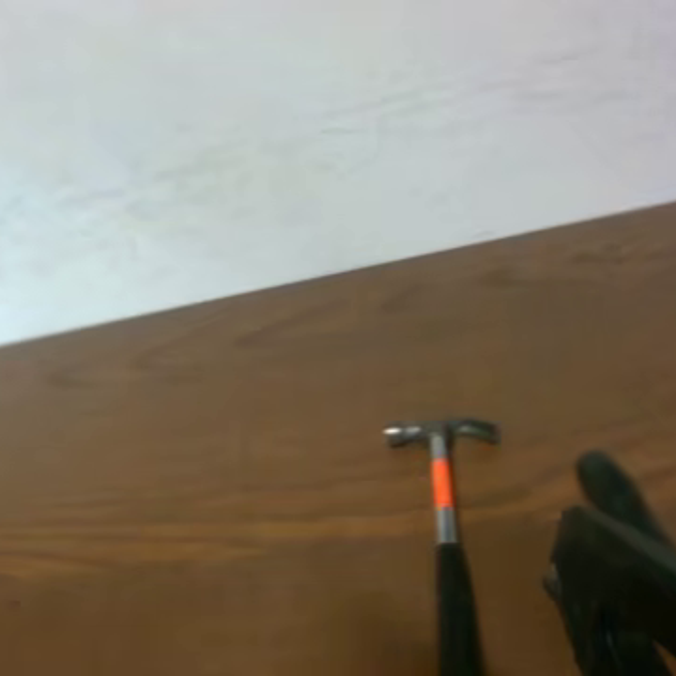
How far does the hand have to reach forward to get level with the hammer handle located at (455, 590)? 133 mm
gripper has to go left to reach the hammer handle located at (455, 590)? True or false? false
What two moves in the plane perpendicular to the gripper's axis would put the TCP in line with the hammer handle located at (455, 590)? 90 mm right, then 150 mm down
